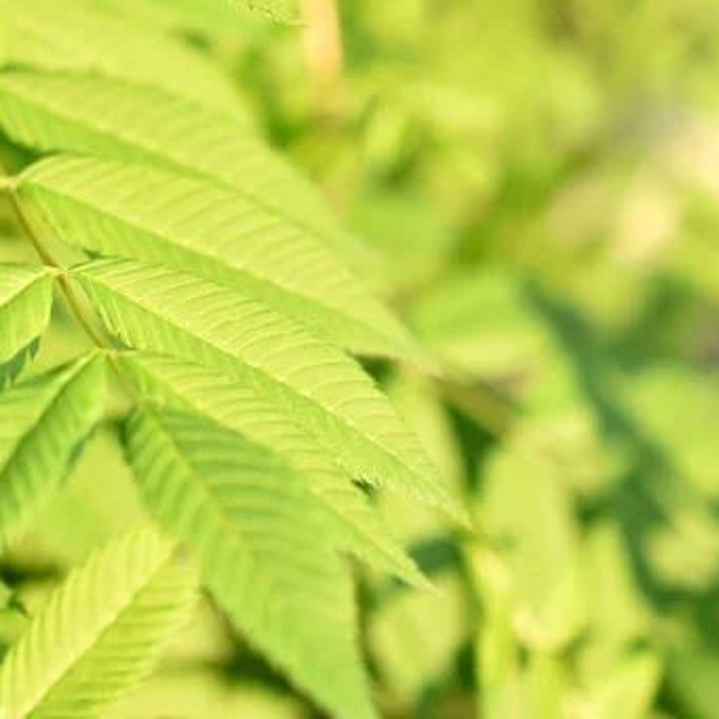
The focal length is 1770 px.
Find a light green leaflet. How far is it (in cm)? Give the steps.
Position in the image: (214, 245)
Endpoints: (28, 169), (420, 355)
Apparent size = sqrt((420 - 28)^2 + (355 - 169)^2) = 434 px
Physical size ≈ 7.4 cm
Depth = focal length * physical size / apparent size = 1770 * 7.4 / 434 = 30.2 cm
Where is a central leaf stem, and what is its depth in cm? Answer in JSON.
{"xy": [41, 245], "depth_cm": 28.8}
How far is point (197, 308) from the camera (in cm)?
27.3
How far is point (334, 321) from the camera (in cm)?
30.8
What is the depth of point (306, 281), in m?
0.306
